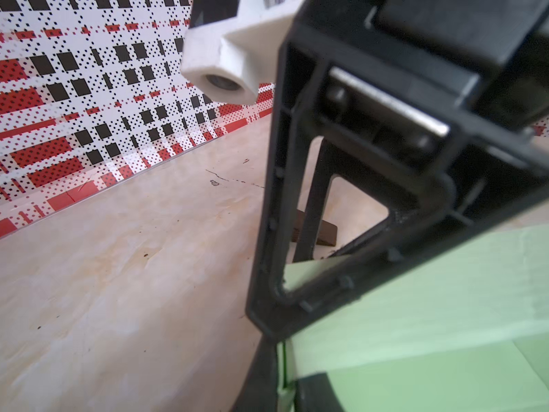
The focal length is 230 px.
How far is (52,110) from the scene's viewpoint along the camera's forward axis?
372mm

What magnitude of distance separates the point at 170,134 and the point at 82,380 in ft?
1.440

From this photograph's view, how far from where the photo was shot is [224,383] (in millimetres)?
158

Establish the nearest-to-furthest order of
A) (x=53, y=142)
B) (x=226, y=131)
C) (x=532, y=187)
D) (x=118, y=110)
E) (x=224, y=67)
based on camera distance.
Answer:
(x=532, y=187) < (x=224, y=67) < (x=53, y=142) < (x=118, y=110) < (x=226, y=131)

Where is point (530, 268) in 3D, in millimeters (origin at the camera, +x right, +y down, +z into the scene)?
(81, 18, 69)

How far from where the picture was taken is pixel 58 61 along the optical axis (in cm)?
36.0

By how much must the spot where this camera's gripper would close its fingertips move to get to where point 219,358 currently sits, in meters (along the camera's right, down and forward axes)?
(-0.044, 0.053, 0.076)

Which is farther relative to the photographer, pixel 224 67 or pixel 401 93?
pixel 224 67

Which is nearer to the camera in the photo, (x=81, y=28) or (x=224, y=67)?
(x=224, y=67)

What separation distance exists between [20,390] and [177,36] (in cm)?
51.9

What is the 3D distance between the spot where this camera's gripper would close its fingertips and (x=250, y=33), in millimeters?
118

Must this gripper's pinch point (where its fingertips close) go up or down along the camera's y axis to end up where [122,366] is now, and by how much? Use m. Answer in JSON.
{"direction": "down", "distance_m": 0.060}

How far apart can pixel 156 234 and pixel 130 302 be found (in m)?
0.088

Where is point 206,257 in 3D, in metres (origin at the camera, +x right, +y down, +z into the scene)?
(-0.071, 0.050, 0.249)

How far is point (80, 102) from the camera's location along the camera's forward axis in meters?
0.393

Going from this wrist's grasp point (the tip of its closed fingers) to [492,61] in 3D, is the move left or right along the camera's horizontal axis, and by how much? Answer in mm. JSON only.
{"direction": "right", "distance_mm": 38}

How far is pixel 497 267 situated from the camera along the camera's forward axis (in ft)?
0.232

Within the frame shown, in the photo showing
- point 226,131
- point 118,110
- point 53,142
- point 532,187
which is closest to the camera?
point 532,187

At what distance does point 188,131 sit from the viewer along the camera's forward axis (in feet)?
1.781

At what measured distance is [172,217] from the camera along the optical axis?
31.3cm

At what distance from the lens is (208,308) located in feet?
0.666

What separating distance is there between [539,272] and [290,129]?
0.285 ft

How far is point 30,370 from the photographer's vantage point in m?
0.185

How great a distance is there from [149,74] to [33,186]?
0.841ft

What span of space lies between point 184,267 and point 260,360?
0.191m

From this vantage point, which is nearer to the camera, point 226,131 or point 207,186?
point 207,186

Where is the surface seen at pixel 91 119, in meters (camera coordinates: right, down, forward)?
(-0.309, -0.138, 0.410)
